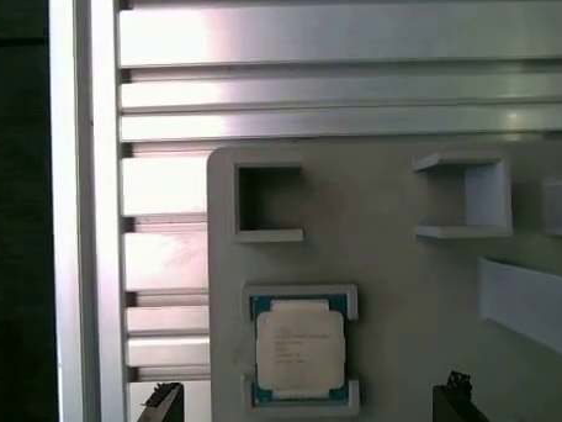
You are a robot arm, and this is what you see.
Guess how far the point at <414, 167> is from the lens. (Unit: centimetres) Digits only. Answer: 25.1
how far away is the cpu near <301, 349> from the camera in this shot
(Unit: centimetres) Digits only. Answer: 23.9
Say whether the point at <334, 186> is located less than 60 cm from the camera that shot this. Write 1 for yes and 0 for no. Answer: 1
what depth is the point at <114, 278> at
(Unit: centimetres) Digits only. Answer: 26.1
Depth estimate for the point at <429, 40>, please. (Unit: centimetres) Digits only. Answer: 26.1
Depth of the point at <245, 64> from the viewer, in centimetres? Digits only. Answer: 26.2
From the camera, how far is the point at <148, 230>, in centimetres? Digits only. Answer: 26.4
